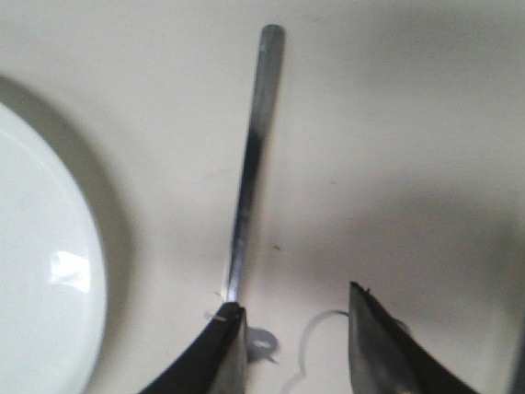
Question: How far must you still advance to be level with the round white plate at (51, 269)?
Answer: 0.071 m.

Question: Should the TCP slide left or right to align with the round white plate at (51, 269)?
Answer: Left.

